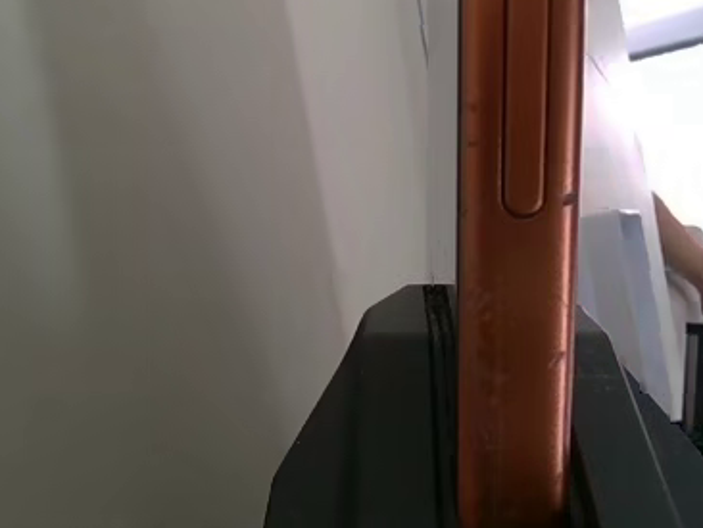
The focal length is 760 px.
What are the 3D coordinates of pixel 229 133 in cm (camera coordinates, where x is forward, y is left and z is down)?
(14.2, 2.2, -2.4)

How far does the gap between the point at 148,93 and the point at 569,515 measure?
0.094m

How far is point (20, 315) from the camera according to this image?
9.6 cm

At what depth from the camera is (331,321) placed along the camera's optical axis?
0.538ft

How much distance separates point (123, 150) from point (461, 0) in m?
0.071

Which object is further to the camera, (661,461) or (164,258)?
(164,258)

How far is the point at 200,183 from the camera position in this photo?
0.131 metres

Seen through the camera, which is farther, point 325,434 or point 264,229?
point 264,229

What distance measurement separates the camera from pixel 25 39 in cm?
10.4

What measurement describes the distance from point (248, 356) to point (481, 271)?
0.081 m

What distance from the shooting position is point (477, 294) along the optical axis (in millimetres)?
59

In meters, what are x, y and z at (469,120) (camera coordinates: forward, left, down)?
(0.059, -0.009, -0.011)

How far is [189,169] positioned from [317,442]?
0.072 meters

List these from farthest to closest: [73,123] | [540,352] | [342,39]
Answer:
[342,39]
[73,123]
[540,352]

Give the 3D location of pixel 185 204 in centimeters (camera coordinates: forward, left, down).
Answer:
(12.7, 2.7, -1.0)

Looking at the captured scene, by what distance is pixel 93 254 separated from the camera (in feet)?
0.352

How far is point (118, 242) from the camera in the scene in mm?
112

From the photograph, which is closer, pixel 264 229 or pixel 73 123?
pixel 73 123

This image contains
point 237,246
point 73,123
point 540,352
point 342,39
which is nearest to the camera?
point 540,352

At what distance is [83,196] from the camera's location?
10.8 cm

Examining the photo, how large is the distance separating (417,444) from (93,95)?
0.249 feet

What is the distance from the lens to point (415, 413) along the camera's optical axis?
0.069 m

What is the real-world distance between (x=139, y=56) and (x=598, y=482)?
0.097m
